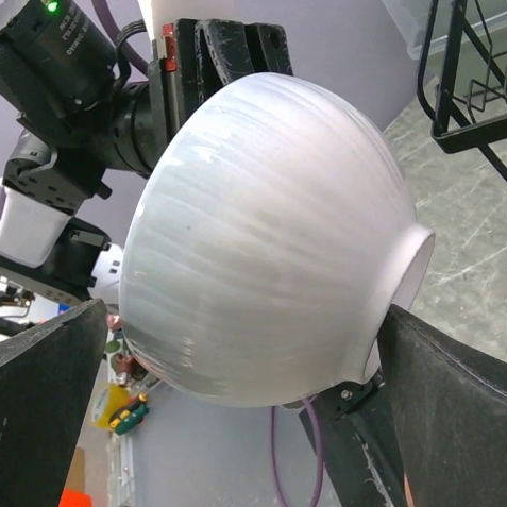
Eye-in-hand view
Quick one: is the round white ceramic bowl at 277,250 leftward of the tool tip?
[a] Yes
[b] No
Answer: b
